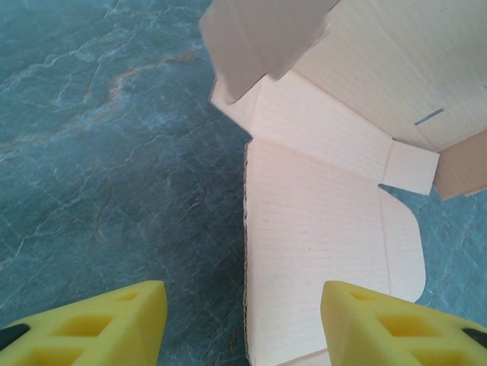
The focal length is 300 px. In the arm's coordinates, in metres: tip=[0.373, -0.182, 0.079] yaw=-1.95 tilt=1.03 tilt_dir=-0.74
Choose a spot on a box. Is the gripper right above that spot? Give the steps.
Box: pixel (351, 91)
Going straight down, the gripper lands at: (176, 310)
Error right in the image ~ 0.069 m
Error up in the image ~ 0.113 m
Image right, in the arm's axes = (cos(yaw), sin(yaw)) = (cos(-1.95), sin(-1.95)) = (-0.370, -0.929)
Image up, in the arm's axes = (-sin(yaw), cos(yaw)) = (0.929, -0.370)
Move = error right * image right + error up * image up = 0.069 * (-0.370, -0.929) + 0.113 * (0.929, -0.370) = (0.079, -0.106) m
New position = tip + move = (0.373, -0.182) + (0.079, -0.106) = (0.452, -0.288) m
Distance to move = sqrt(0.079**2 + (-0.106)**2) = 0.132 m
Lined up (within 0.02 m)? 0.132 >= 0.02, so no
